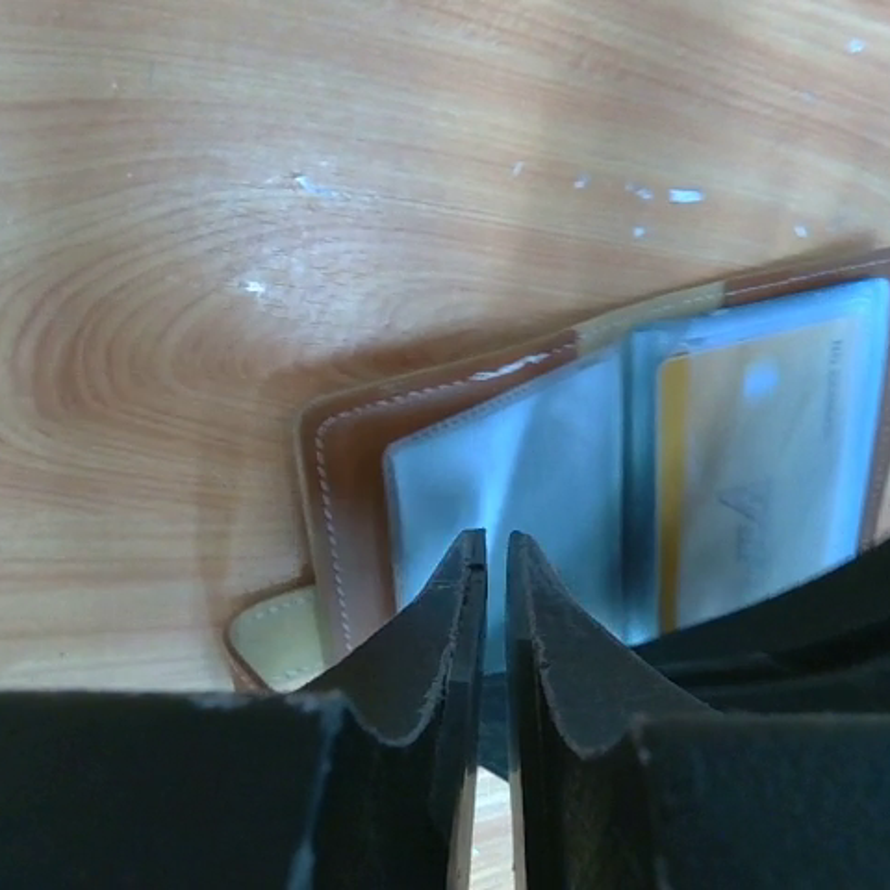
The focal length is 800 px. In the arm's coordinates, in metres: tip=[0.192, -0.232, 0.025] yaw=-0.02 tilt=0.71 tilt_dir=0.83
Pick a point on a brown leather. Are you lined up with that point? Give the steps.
Brown leather: pixel (369, 416)
Where the gripper would land if lowered straight down: (457, 516)
Error right in the image ≈ -0.017 m
Error up in the image ≈ 0.024 m
Image right, in the arm's axes = (cos(yaw), sin(yaw)) = (cos(-0.02), sin(-0.02)) = (1.000, -0.020)
Image up, in the arm's axes = (-sin(yaw), cos(yaw)) = (0.020, 1.000)
Move = error right × image right + error up × image up = -0.017 × (1.000, -0.020) + 0.024 × (0.020, 1.000) = (-0.017, 0.024) m
Goal = tip + move = (0.192, -0.232) + (-0.017, 0.024) = (0.175, -0.208) m
Distance to move = √((-0.017)² + 0.024²) = 0.029 m
Lined up (within 0.02 m)? 0.029 ≥ 0.02, so no
